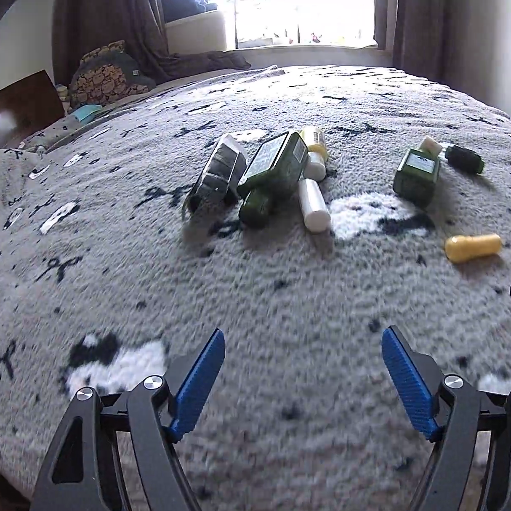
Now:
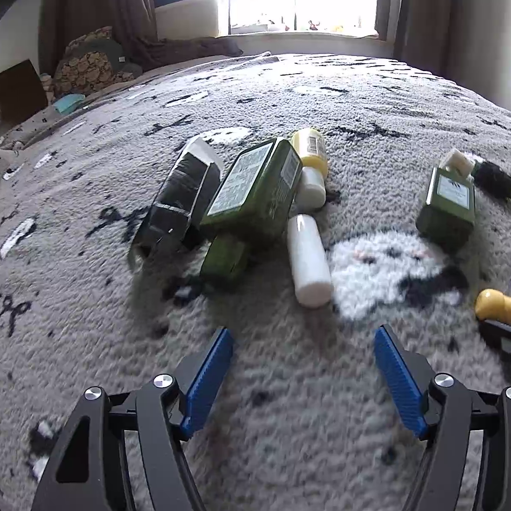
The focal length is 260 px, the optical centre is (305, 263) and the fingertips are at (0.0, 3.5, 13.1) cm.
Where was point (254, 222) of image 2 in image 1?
[277, 179]
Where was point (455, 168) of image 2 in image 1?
[426, 150]
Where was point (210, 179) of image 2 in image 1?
[239, 162]
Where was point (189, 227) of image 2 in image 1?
[228, 190]
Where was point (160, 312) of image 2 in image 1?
[207, 241]
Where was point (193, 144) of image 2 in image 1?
[225, 138]
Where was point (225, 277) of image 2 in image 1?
[256, 215]
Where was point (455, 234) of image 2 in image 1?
[422, 191]
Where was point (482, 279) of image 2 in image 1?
[447, 223]
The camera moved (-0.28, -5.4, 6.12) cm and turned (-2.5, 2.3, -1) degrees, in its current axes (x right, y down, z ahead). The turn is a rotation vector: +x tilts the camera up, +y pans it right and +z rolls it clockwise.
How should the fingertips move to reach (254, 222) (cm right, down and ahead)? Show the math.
In image 1: (277, 179)
Lens distortion: small
With the camera's turn undone = (277, 179) rotated by (2.5, -2.3, 1) degrees = (267, 165)
Shift in y = 165 - 222 = -57 px
Pixels from centre = 165 - 263 = -98 px
Depth = (focal length · move down - pixels from centre · move ahead) / shift = (260 · (-5.4) - (-98) · 6.12) / (-57) = (-1404 - (-599.76)) / (-57) = -804.24 / (-57) = 14.1 cm
Right of the camera = (x - centre x) · depth / focal length = (254 - 305) · 14.1 / 260 = -2.8 cm
Down from the camera = (y - centre y) · depth / focal length = (222 - 263) · 14.1 / 260 = -2.2 cm
Offset = (right, down, depth) - fingertips = (-2.8, -2.2, 14.1) - (0.0, 3.5, 13.1) = (-2.8, -5.7, 1.0) cm
Would closing now pinch that exact spot? no
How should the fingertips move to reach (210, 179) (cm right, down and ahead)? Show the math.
In image 1: (239, 162)
Lens distortion: too large to triangulate
Depth by eye ≈ 19.4 cm
Right of the camera ≈ -7.7 cm
Down from the camera ≈ -6.8 cm
Offset = (right, down, depth) - fingertips = (-7.7, -6.8, 19.4) - (0.0, 3.5, 13.1) = (-7.7, -10.3, 6.3) cm
Would closing now pinch that exact spot? no
